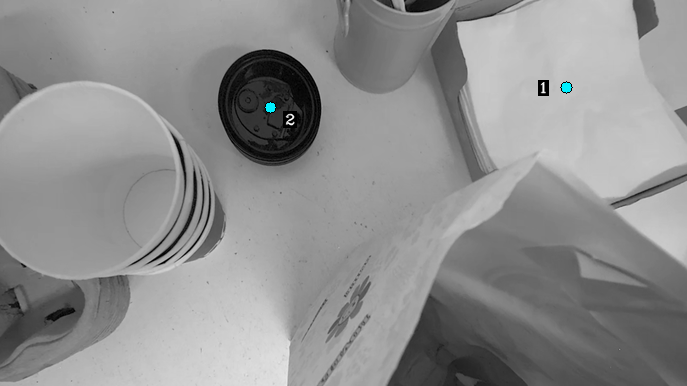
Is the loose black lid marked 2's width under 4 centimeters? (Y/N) N
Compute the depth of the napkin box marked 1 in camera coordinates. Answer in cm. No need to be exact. 35
